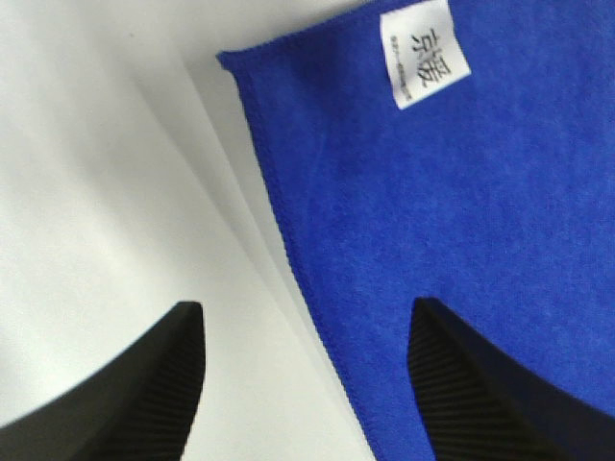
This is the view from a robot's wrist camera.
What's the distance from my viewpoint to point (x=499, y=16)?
6.8 inches
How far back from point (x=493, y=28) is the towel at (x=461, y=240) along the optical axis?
1.2 inches
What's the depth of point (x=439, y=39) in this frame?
6.4 inches
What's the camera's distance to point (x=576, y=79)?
7.4 inches
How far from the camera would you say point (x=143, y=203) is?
6.7 inches
